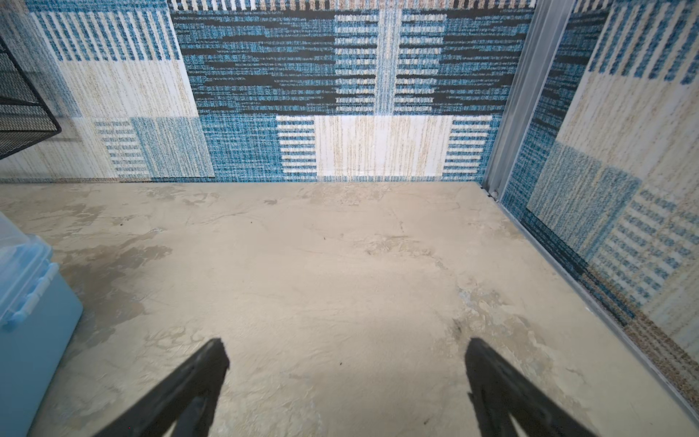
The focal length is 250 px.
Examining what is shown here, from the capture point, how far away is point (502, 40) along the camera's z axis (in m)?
0.39

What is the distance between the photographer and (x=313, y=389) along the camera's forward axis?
0.19m

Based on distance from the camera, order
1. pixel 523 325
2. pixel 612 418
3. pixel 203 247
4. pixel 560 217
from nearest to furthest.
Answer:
pixel 612 418 < pixel 523 325 < pixel 203 247 < pixel 560 217

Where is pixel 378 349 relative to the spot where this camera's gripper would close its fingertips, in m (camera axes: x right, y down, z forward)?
(0.030, 0.059, 0.121)

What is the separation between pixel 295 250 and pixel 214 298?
101 millimetres

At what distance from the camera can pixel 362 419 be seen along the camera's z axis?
17.5 cm

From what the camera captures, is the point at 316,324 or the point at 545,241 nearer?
the point at 316,324

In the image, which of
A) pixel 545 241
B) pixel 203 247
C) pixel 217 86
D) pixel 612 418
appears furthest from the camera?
pixel 217 86

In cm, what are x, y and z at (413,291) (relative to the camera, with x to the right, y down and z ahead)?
(7.2, 7.6, 26.3)

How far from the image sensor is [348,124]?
459mm

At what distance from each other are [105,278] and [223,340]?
0.17m

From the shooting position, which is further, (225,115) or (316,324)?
(225,115)

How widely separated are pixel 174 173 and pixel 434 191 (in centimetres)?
51.4

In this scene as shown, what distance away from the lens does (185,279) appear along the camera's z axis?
27.8 cm

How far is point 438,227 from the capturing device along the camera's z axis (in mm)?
355

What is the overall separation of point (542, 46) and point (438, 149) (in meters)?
0.20

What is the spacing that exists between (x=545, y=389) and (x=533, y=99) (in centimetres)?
40.2

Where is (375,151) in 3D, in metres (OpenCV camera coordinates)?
(0.059, -0.117, 0.482)

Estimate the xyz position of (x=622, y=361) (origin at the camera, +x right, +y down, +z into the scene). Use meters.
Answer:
(0.234, 0.116, 0.208)

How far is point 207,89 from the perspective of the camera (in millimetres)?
431

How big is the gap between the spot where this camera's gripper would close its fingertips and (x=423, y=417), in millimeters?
131

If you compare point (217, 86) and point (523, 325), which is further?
point (217, 86)

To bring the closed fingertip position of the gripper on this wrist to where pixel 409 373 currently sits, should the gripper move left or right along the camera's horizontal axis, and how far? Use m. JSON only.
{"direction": "right", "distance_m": 0.053}

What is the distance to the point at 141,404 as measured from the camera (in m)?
0.06

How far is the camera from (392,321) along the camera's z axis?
236 mm

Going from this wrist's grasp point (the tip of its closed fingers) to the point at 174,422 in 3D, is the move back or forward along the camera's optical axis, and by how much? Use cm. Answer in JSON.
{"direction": "back", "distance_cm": 2.6}

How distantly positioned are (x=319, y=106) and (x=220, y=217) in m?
0.24
